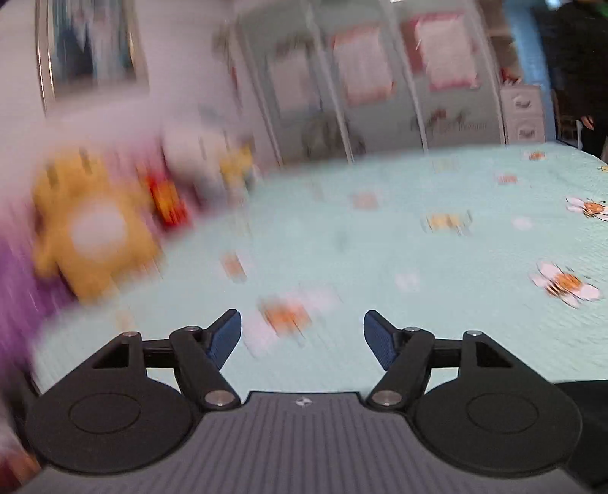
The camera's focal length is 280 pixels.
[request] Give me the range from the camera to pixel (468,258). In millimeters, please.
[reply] 469
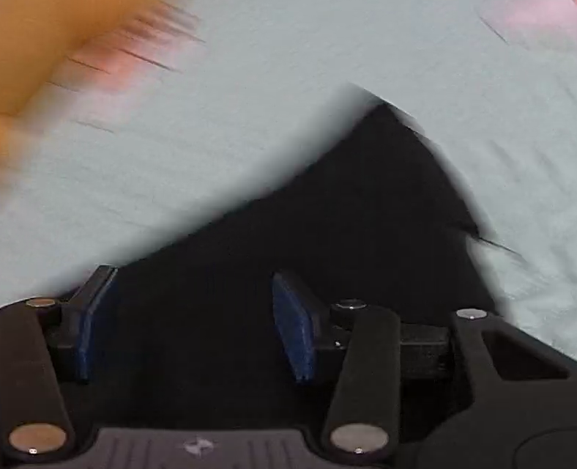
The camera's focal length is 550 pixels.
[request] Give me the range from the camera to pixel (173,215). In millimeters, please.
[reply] 308
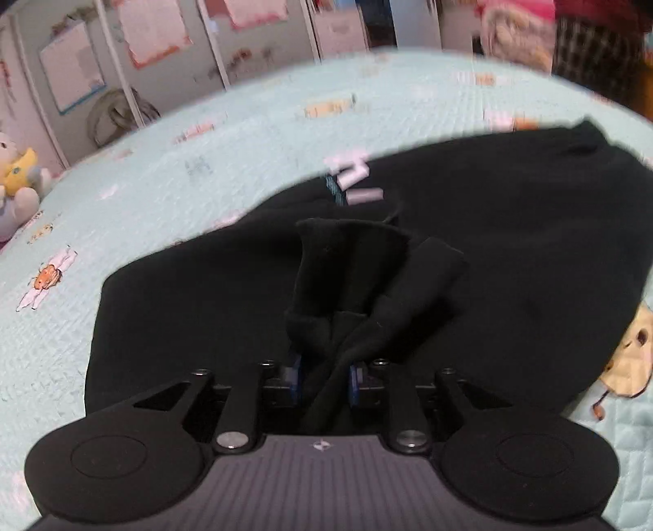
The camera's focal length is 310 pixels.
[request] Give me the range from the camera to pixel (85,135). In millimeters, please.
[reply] 1481
